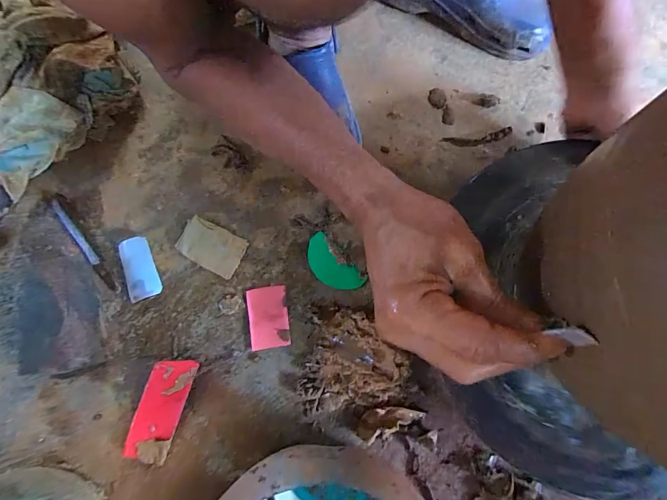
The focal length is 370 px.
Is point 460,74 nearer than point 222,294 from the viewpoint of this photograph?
No

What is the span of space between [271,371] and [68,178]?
0.353m

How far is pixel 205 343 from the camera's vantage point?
17.61 inches

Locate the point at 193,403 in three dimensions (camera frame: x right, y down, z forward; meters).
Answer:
(-0.157, 0.173, 0.432)

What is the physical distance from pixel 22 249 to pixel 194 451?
1.058ft

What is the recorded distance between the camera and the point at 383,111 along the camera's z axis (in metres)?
0.496

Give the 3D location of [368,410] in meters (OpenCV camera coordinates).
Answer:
(0.041, 0.180, 0.419)

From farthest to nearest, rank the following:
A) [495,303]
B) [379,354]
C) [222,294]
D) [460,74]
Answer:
[460,74]
[222,294]
[379,354]
[495,303]

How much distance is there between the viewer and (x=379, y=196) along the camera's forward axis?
0.784ft

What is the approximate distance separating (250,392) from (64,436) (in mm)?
209

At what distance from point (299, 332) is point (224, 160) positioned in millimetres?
242

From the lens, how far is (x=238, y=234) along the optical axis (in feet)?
1.546

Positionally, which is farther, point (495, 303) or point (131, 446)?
point (131, 446)

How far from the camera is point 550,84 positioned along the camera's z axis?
49.4 cm

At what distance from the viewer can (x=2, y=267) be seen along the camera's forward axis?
1.545ft

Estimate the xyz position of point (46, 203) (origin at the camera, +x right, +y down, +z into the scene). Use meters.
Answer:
(-0.356, -0.059, 0.475)

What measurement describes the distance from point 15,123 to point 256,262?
1.001ft

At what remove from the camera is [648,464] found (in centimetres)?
29.9

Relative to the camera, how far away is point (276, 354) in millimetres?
443

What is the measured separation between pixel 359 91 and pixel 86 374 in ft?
1.590

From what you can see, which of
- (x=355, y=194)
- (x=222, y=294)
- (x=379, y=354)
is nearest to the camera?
(x=355, y=194)

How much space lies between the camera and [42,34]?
1.423 feet

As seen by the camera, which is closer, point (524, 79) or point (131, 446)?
point (131, 446)
